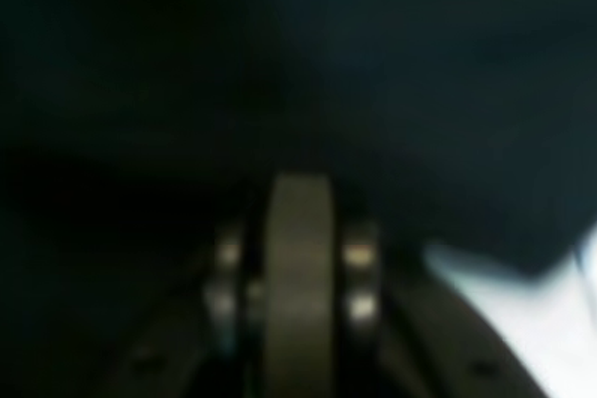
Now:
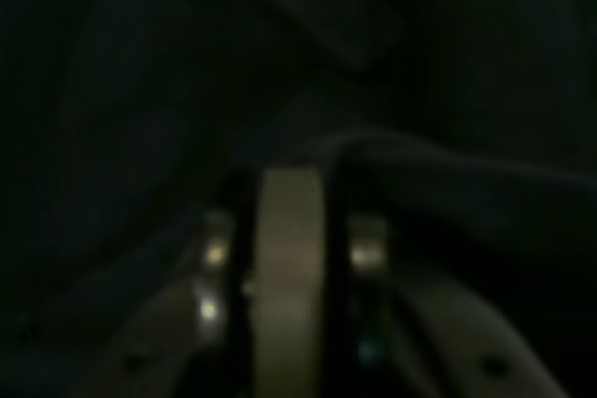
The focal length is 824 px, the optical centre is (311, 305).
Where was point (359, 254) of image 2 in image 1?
on the gripper
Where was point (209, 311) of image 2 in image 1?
on the gripper
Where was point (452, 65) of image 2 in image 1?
out of view
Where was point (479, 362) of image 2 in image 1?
on the gripper
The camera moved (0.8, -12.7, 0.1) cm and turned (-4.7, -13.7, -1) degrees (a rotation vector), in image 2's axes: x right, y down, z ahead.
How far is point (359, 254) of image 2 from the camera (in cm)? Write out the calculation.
Same point in image 1: it moves with the camera, so can't triangulate
Estimated depth: about 9.8 cm
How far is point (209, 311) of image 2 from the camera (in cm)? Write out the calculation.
Same point in image 1: it moves with the camera, so can't triangulate
Estimated depth: about 9.3 cm
